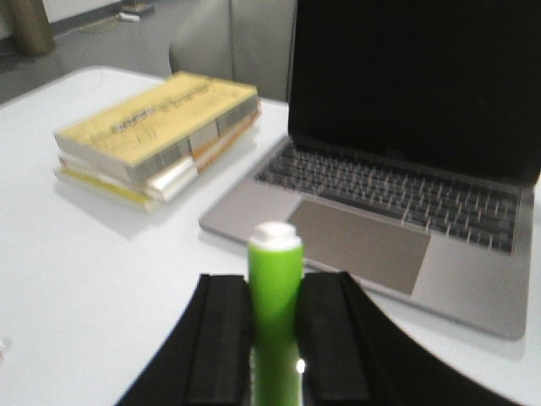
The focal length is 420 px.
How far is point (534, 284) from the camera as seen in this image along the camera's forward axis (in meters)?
0.370

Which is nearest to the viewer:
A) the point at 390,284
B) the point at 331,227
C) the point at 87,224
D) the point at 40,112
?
the point at 390,284

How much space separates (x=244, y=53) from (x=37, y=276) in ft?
2.265

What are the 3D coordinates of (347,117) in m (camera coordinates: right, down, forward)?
(0.100, -0.095, 0.524)

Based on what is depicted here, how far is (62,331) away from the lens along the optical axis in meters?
0.351

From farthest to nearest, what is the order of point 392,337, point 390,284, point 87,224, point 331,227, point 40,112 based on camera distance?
point 40,112, point 87,224, point 331,227, point 390,284, point 392,337

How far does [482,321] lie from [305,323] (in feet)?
0.963

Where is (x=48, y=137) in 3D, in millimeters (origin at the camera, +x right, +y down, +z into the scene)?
(-319, -81, 611)

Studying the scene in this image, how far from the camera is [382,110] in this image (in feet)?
1.636

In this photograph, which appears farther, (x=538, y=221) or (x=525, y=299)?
(x=538, y=221)

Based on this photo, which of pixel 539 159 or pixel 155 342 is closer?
pixel 155 342

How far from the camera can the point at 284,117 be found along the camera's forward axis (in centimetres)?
63.3

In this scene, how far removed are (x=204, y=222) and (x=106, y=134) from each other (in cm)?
15.8

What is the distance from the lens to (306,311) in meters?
0.099

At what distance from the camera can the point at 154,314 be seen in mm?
360

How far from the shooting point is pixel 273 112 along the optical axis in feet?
2.132

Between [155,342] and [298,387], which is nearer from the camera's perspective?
[298,387]

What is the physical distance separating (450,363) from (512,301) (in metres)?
0.082

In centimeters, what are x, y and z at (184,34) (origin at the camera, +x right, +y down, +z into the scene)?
(-17.8, -34.1, 89.8)

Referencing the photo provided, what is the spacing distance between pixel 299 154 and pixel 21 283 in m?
0.333

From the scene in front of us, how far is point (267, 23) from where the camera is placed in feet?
2.994

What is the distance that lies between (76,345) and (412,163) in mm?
401

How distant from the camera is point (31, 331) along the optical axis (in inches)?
13.83
